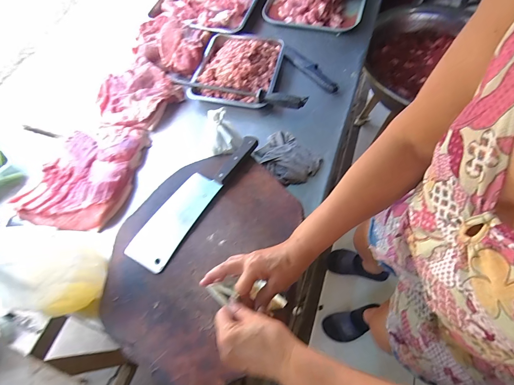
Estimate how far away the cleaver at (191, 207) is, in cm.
62.5
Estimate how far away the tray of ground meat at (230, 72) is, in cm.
89.8
